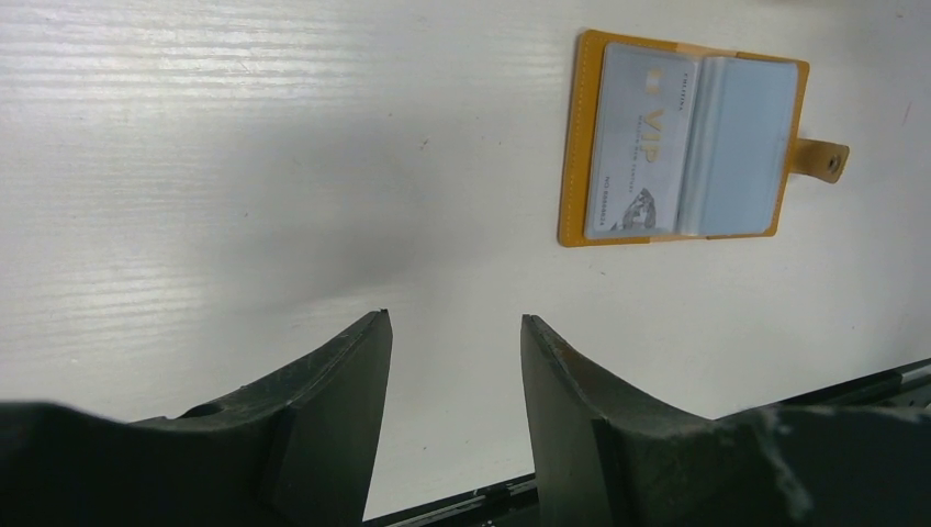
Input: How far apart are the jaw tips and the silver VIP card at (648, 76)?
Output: Around 16.7 cm, I'd say.
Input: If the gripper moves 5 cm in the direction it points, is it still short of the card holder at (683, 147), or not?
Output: yes
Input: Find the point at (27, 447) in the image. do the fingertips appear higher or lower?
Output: The fingertips are higher in the image.
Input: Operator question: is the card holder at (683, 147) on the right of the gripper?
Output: yes
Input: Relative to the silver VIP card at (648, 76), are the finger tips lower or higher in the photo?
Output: In the photo, the finger tips appear lower than the silver VIP card at (648, 76).
